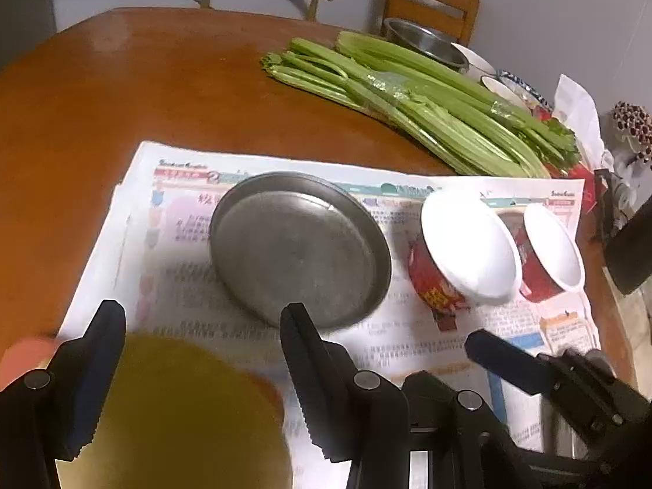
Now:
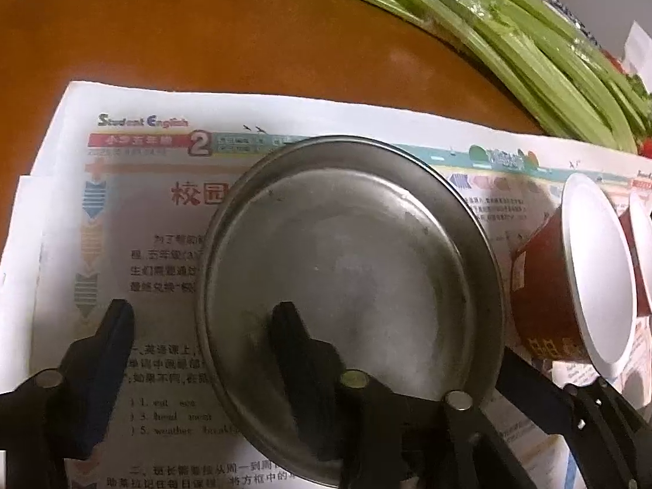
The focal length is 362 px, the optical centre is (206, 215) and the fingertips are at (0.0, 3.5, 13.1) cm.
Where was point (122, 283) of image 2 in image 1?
[171, 236]
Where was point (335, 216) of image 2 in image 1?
[286, 215]
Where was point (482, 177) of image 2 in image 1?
[388, 200]
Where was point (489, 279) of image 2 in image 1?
[384, 254]
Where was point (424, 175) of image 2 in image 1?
[341, 197]
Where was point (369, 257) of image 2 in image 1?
[305, 236]
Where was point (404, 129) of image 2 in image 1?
[334, 173]
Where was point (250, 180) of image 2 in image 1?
[235, 192]
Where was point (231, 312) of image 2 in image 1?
[227, 251]
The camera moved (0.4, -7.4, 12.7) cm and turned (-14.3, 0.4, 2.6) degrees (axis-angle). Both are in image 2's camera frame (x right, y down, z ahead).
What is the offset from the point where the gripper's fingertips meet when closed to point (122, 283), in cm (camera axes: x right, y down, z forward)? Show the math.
Same point in image 1: (171, 236)
Lens distortion: small
Without the rotation = (171, 236) rotated by (14.3, -0.4, -2.6) degrees = (167, 146)
Parallax in y = 146 - 283 = -137 px
Pixels from centre = 146 - 215 = -69 px
Depth = (focal length * move down - pixels from centre * move ahead) / parallax = (362 * (-7.4) - (-69) * 12.7) / (-137) = (-2678.8 - (-876.3)) / (-137) = -1802.5 / (-137) = 13.2 cm
Right of the camera ≈ -3.2 cm
Down from the camera ≈ 2.6 cm
From the fingertips = (right, down, depth) - fingertips = (-3.2, 2.6, 13.2) - (0.0, 3.5, 13.1) = (-3.2, -0.9, 0.1) cm
If I closed now, would that point be between the fingertips? maybe
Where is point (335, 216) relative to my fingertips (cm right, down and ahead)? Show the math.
Same point in image 1: (286, 215)
Lens distortion: small
Without the rotation = (286, 215) rotated by (14.3, -0.4, -2.6) degrees = (284, 119)
Parallax in y = 119 - 216 = -97 px
Pixels from centre = 119 - 215 = -96 px
Depth = (focal length * move down - pixels from centre * move ahead) / parallax = (362 * (-7.4) - (-96) * 12.7) / (-97) = (-2678.8 - (-1219.2)) / (-97) = -1459.6 / (-97) = 15.0 cm
Right of the camera ≈ 5.6 cm
Down from the camera ≈ 0.1 cm
From the fingertips = (right, down, depth) - fingertips = (5.6, 0.1, 15.0) - (0.0, 3.5, 13.1) = (5.6, -3.4, 1.9) cm
If I closed now, would that point be between the fingertips? no
